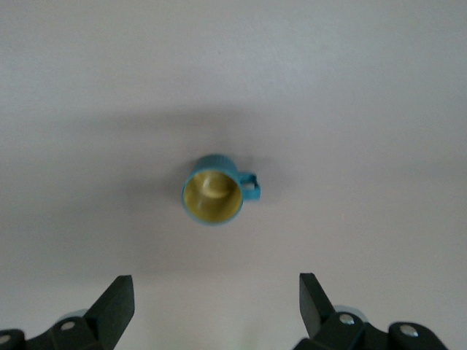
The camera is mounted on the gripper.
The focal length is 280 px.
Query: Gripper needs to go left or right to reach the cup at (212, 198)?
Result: Left, no doubt.
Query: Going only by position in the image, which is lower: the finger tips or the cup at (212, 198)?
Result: In the image, the finger tips appear lower than the cup at (212, 198).
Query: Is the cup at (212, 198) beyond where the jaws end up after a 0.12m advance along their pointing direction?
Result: yes
